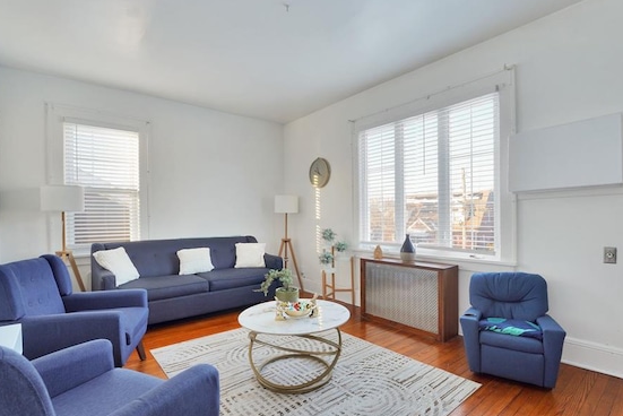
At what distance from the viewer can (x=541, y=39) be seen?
2783 millimetres

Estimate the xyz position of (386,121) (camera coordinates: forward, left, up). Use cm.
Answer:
(402, -92, 107)

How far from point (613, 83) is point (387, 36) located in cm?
178

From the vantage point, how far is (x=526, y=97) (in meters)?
2.87

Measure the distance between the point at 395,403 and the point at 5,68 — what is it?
4983 millimetres

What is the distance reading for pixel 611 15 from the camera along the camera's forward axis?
2458 mm

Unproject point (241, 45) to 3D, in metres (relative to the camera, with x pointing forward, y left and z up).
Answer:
(3.11, 0.67, 1.55)

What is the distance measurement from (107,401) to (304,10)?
2823 millimetres

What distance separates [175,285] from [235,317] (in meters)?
0.84

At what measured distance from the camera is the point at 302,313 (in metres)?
2.39

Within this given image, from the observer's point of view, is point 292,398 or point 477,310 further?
point 477,310

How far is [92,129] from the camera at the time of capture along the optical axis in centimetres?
403

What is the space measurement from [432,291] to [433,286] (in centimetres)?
5

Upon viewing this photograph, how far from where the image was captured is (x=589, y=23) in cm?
255

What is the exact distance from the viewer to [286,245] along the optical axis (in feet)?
18.1

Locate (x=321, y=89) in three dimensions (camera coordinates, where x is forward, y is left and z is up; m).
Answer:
(4.25, -0.13, 1.55)

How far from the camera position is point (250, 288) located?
13.5 ft

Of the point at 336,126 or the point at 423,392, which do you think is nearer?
the point at 423,392

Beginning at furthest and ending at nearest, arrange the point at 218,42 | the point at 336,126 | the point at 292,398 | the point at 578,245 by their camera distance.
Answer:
the point at 336,126 > the point at 218,42 > the point at 578,245 > the point at 292,398

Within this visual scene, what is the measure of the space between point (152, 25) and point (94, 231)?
2.59 metres

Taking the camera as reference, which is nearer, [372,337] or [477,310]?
[477,310]

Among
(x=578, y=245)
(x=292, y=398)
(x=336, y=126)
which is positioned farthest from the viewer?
(x=336, y=126)

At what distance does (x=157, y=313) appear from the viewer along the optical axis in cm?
340
